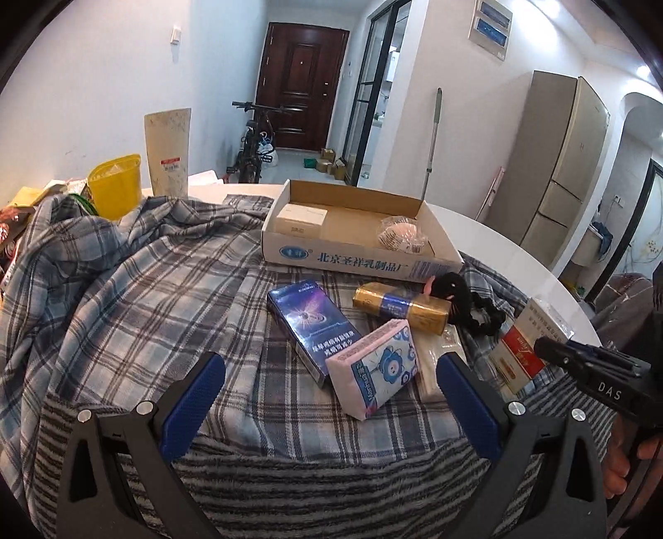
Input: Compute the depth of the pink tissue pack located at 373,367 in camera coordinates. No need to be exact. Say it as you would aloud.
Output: Seventeen centimetres
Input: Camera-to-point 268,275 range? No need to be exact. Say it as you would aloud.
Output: Twenty-eight centimetres
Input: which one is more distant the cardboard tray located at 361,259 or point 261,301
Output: The cardboard tray located at 361,259
